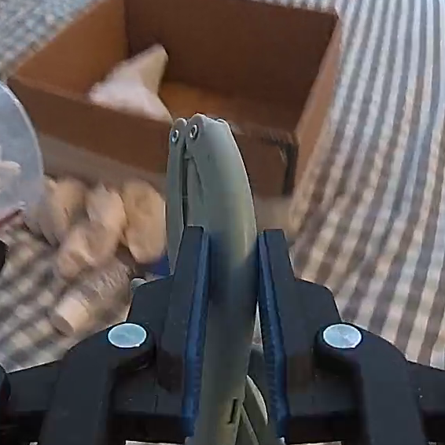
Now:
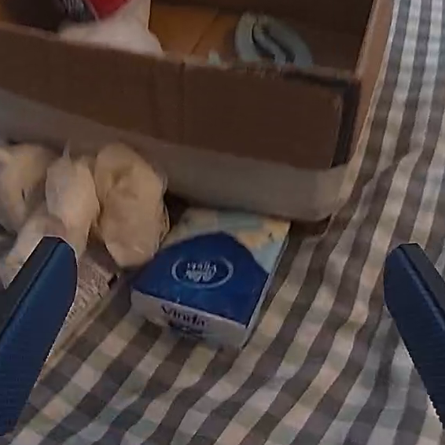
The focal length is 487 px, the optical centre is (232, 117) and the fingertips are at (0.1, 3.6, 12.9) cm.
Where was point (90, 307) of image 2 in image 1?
[116, 290]
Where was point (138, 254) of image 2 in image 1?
[151, 254]
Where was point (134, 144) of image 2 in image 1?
[148, 179]
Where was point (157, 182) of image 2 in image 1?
[163, 205]
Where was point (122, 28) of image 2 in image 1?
[142, 99]
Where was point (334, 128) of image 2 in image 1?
[281, 175]
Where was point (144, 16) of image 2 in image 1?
[156, 91]
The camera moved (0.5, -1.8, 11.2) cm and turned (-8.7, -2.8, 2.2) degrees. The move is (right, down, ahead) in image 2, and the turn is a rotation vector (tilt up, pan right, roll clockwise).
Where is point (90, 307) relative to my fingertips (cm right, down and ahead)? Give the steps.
Same point in image 1: (116, 290)
Lens distortion: significant, but it mostly cancels in the depth
Without the rotation = (116, 290) rotated by (8.7, 2.8, -2.2) degrees = (150, 213)
Shift in y = 213 - 307 = -94 px
Pixels from centre = 213 - 117 = 96 px
Depth = (focal length * move down - pixels from centre * move ahead) / shift = (487 * (-1.8) - 96 * 11.2) / (-94) = (-876.6 - 1075.2) / (-94) = -1951.8 / (-94) = 20.8 cm
Right of the camera ~ -6.6 cm
Down from the camera ~ 8.9 cm
From the fingertips = (right, down, depth) - fingertips = (-6.6, 8.9, 20.8) - (0.1, 3.6, 12.9) = (-6.7, 5.3, 7.9) cm
Between the fingers? no
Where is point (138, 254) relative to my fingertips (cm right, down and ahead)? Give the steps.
Same point in image 1: (151, 254)
Lens distortion: small
Without the rotation = (151, 254) rotated by (8.7, 2.8, -2.2) degrees = (181, 179)
Shift in y = 179 - 254 = -75 px
Pixels from centre = 179 - 117 = 62 px
Depth = (focal length * move down - pixels from centre * move ahead) / shift = (487 * (-1.8) - 62 * 11.2) / (-75) = (-876.6 - 694.4) / (-75) = -1571 / (-75) = 20.9 cm
Right of the camera ~ -4.2 cm
Down from the camera ~ 6.1 cm
From the fingertips = (right, down, depth) - fingertips = (-4.2, 6.1, 20.9) - (0.1, 3.6, 12.9) = (-4.3, 2.5, 8.0) cm
Between the fingers? no
